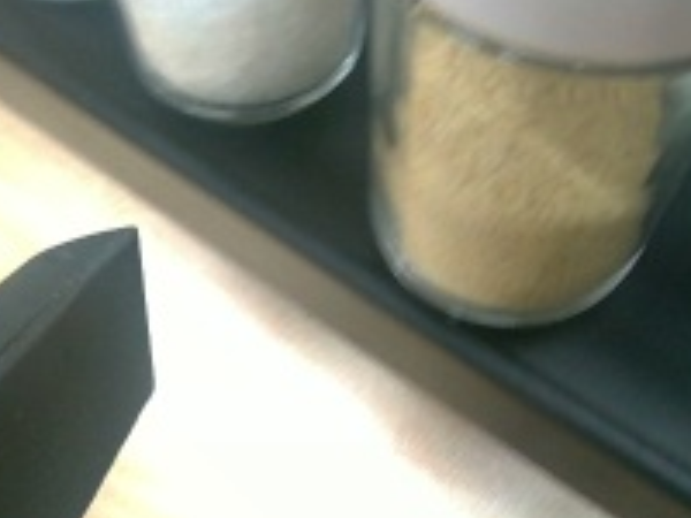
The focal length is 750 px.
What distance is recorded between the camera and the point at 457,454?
0.177 metres

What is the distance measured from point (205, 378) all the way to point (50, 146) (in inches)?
3.57

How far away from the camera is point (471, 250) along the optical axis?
161 millimetres

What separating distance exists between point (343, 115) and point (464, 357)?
3.18 inches

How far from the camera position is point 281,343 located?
19.3cm

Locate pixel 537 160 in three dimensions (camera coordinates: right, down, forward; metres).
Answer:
(0.035, -0.018, 0.133)

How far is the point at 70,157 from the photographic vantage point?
0.739ft

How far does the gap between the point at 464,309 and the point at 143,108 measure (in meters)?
0.111

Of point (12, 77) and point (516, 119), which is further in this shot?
point (12, 77)

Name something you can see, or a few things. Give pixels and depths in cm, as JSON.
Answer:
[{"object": "yellow-grain jar", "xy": [519, 167], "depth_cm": 13.6}]

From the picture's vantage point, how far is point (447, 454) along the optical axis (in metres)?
0.177

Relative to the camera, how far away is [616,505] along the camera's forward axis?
0.546 ft

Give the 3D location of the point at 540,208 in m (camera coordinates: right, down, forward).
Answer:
(0.038, -0.010, 0.144)

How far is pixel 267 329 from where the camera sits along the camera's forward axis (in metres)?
0.195

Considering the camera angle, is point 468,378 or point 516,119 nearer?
point 516,119

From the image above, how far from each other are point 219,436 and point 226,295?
0.122ft

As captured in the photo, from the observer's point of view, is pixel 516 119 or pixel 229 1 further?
pixel 229 1

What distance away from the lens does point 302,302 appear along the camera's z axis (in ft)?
0.648
